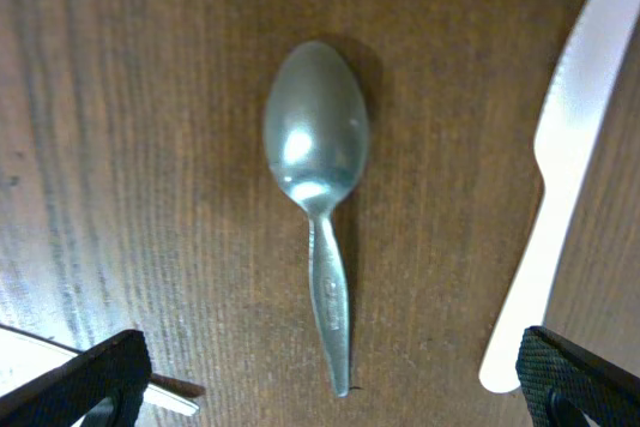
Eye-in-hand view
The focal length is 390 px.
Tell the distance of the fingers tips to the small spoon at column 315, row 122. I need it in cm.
Roughly 6cm

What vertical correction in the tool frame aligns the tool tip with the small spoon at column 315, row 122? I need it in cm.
5cm up

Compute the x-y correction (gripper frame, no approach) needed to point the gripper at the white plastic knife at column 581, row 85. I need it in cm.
8cm right / 5cm up

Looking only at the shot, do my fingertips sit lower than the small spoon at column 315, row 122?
Yes

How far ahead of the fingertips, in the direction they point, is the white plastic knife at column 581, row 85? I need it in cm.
Roughly 6cm

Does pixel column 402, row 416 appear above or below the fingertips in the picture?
Below

